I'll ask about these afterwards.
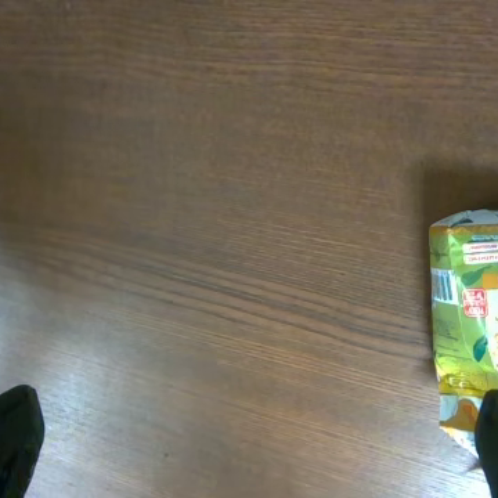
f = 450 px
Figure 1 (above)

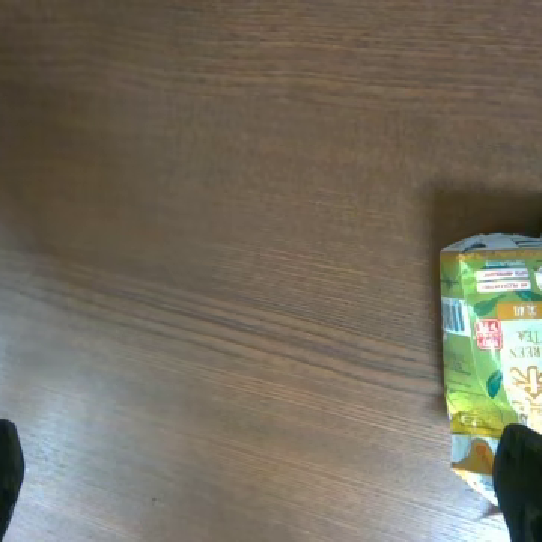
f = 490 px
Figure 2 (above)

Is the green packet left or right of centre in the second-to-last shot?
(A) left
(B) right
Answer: (B)
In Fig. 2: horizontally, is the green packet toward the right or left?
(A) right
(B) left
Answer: (A)
